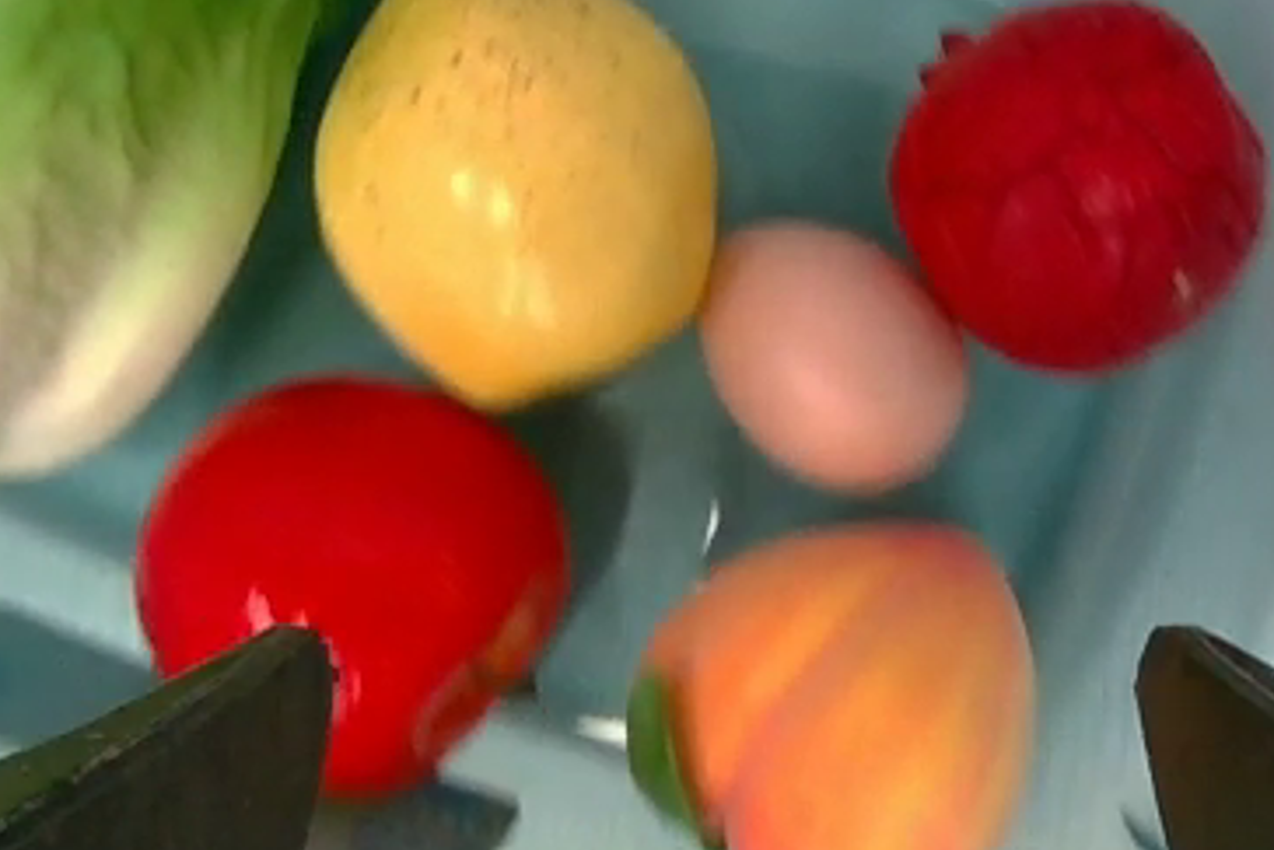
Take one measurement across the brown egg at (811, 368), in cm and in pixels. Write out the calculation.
Real size ≈ 4.4 cm
Edges: (746, 434), (909, 271)
Size in pixels = √((909 − 746)² + (434 − 271)²) = 231 px
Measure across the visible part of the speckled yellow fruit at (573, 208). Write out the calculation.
Real size ≈ 7.3 cm
Edges: (334, 88), (703, 273)
Size in pixels = √((703 − 334)² + (273 − 88)²) = 413 px
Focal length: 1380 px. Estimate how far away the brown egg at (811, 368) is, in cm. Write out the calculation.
Distance from the camera = focal length × real size ÷ size in pixels = 1380 × 4.4 ÷ 231 = 26.3 cm
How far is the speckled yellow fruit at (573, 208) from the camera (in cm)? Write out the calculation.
Distance from the camera = focal length × real size ÷ size in pixels = 1380 × 7.3 ÷ 413 = 24.4 cm
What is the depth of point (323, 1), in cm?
26.3
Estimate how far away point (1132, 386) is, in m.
0.291
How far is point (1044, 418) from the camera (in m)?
0.296
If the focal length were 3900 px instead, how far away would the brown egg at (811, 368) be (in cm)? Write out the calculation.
Distance from the camera = focal length × real size ÷ size in pixels = 3900 × 4.4 ÷ 231 = 74.3 cm
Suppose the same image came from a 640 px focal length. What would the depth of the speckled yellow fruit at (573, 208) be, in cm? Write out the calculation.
Distance from the camera = focal length × real size ÷ size in pixels = 640 × 7.3 ÷ 413 = 11.3 cm
